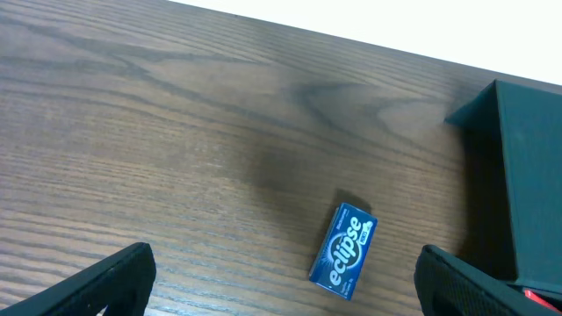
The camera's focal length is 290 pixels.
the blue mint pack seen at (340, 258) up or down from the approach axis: Down.
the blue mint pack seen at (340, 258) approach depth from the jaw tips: 12 centimeters.
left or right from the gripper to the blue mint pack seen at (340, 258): Right.
